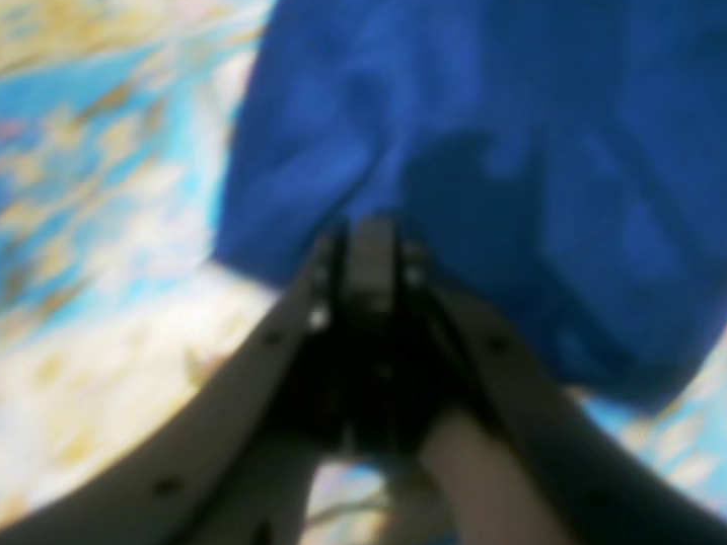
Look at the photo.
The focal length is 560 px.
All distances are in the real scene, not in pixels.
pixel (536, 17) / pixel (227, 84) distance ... 11.1 centimeters
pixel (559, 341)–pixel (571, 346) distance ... 0.5 centimeters
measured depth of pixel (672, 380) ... 21.4 centimeters
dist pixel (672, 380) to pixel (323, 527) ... 14.8 centimeters
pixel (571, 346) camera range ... 19.9 centimeters
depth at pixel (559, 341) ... 19.9 centimeters
